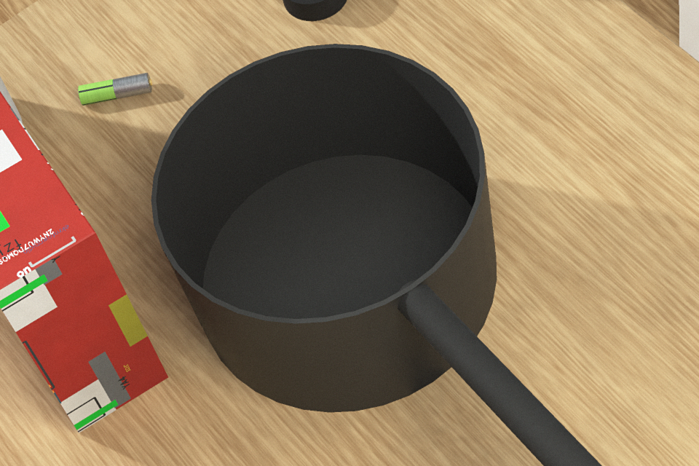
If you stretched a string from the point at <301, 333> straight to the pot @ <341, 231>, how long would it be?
0.166 metres
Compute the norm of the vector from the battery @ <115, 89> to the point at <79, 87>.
0.026 metres
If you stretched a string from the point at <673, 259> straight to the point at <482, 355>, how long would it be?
0.214 metres
